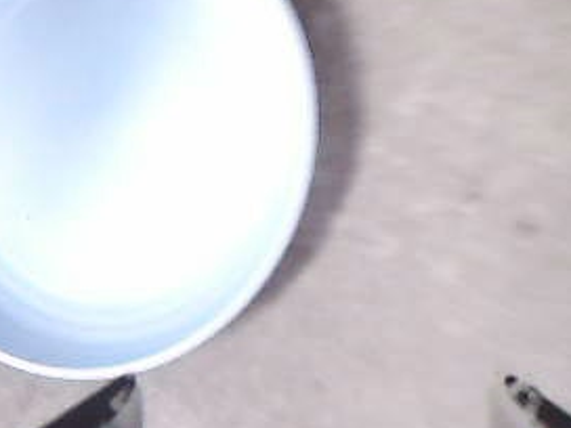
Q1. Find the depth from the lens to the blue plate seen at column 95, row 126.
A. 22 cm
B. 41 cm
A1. B. 41 cm

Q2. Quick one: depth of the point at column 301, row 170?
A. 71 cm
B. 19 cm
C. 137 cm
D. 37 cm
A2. D. 37 cm

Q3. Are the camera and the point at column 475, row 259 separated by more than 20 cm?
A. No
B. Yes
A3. B. Yes

